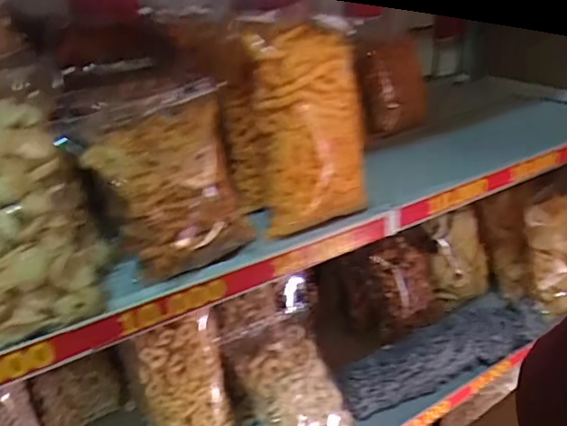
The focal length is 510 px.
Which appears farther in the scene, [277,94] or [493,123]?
[493,123]

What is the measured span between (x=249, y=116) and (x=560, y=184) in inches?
21.83

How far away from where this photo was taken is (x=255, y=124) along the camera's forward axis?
49.1cm

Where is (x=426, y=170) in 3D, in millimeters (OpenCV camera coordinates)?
(229, -69, 816)

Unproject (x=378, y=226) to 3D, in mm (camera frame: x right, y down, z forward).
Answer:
(95, 14, 509)

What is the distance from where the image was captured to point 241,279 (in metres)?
0.448

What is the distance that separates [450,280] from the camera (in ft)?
2.884

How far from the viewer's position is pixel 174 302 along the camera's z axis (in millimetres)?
418

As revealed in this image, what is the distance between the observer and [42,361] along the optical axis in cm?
37.5

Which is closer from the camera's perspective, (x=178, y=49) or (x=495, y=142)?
(x=178, y=49)

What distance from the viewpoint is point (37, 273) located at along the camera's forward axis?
36.2 centimetres

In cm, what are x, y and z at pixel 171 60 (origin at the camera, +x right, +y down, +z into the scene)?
(-12.6, -17.2, 57.7)

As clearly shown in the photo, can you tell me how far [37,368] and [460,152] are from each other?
2.269 ft

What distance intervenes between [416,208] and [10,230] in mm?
371

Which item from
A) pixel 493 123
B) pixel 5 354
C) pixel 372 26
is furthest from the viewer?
pixel 493 123

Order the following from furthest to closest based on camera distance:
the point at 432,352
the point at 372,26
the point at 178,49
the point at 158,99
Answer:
the point at 432,352, the point at 372,26, the point at 178,49, the point at 158,99

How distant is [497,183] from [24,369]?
1.644 feet

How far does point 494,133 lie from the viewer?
85.9 cm

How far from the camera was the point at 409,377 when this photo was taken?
0.727 metres

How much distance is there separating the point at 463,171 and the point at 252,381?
48.9cm

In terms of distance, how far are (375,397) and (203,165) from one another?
1.509ft

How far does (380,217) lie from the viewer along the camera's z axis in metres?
0.508

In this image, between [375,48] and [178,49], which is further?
[375,48]
